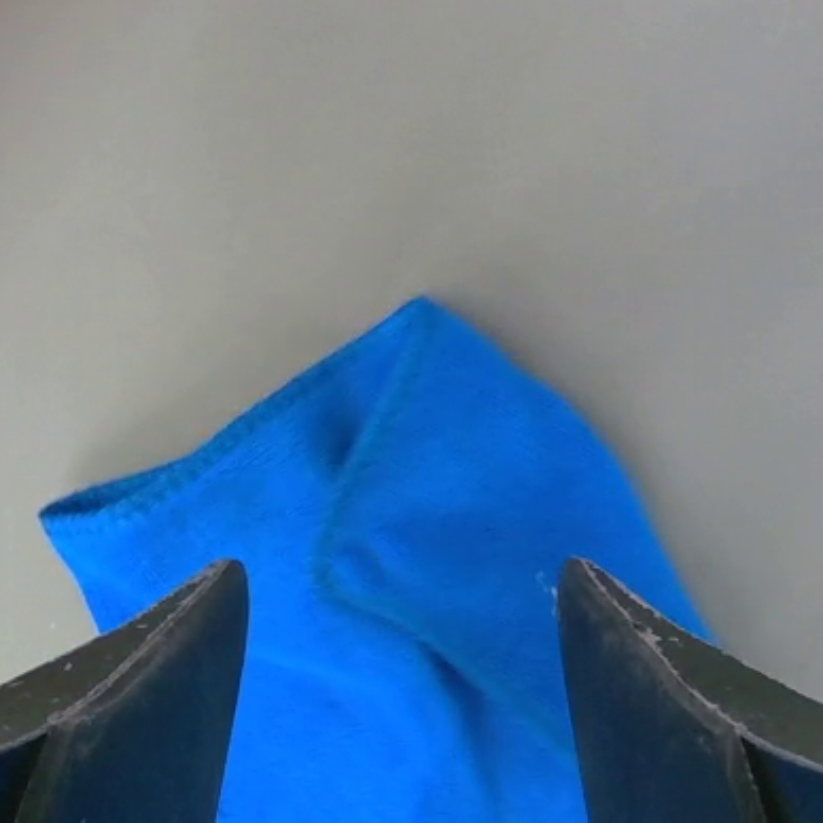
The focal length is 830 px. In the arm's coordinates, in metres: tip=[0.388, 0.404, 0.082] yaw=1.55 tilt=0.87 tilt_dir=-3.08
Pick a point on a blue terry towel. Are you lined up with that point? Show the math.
Blue terry towel: at (406, 499)
Spot straight below the gripper: (422, 551)
Offset right in the picture ~ -0.003 m
Offset up in the picture ~ 0.012 m
Picture right, in the arm's axes = (cos(yaw), sin(yaw)) = (cos(1.55), sin(1.55)) = (0.021, 1.000)
Picture up, in the arm's axes = (-sin(yaw), cos(yaw)) = (-1.000, 0.021)
Move = offset right * picture right + offset up * picture up = -0.003 * (0.021, 1.000) + 0.012 * (-1.000, 0.021) = (-0.012, -0.003) m
Target = tip + move = (0.388, 0.404) + (-0.012, -0.003) = (0.376, 0.401) m
Distance to move = sqrt((-0.012)**2 + (-0.003)**2) = 0.012 m
Lined up (within 0.02 m)? 0.012 < 0.02, so yes
